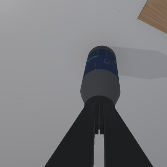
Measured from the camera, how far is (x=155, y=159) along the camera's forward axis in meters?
0.379

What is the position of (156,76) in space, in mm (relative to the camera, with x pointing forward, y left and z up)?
(277, -118, 11)

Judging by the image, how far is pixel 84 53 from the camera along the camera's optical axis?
27.0 cm

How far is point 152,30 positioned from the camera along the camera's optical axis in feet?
0.788

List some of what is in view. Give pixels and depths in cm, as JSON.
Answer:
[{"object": "bottle", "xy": [100, 78], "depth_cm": 18.0}]

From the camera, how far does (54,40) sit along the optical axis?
26.5cm

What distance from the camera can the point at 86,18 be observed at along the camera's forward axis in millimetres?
243

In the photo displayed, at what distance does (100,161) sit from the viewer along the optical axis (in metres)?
0.399

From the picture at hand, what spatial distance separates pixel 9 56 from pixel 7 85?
5.6 centimetres

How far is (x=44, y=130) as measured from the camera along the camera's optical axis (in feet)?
1.201

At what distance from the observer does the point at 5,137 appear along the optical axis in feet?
1.271

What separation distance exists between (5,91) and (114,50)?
0.664ft

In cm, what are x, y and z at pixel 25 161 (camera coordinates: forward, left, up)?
(42.3, 13.0, -17.5)

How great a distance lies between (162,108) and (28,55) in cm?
24.4
